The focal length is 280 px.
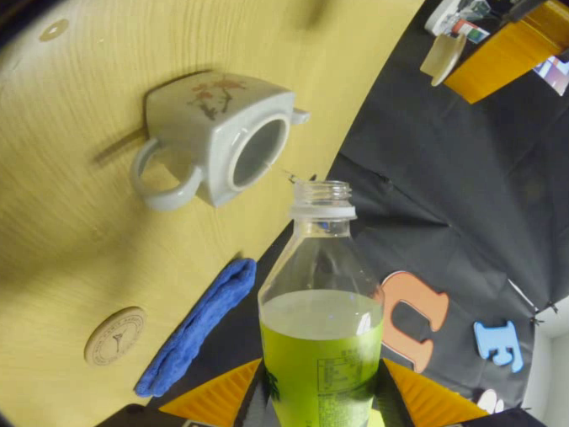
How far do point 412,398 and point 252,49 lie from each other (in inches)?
9.60

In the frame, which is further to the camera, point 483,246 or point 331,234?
point 483,246

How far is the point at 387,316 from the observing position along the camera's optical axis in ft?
2.25

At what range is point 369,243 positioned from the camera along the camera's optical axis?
2.687ft

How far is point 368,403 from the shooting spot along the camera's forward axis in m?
0.10

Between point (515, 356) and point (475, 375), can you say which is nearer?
point (475, 375)

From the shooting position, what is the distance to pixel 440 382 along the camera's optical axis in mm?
590

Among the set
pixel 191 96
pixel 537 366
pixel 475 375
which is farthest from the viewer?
pixel 537 366

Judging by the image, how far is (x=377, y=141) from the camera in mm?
878

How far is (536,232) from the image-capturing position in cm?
73.2

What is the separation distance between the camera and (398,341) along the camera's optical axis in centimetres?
64.6

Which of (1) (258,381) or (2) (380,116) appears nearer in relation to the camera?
(1) (258,381)

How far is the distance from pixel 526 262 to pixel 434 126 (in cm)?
84.5

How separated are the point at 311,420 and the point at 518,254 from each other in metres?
1.28

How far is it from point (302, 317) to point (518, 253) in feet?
4.16

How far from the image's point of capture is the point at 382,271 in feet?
2.53

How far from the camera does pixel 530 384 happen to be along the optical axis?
64.8 cm

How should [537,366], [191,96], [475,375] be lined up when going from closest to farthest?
[191,96] < [475,375] < [537,366]

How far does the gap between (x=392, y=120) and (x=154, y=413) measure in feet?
3.05

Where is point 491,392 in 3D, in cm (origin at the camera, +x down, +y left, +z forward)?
(79.6, -80.6, 59.5)

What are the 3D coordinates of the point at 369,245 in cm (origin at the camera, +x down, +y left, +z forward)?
(11.3, -26.7, 81.5)

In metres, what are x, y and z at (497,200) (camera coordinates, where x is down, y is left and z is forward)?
(-0.084, -0.765, 0.756)

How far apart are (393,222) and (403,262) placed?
17.2 centimetres
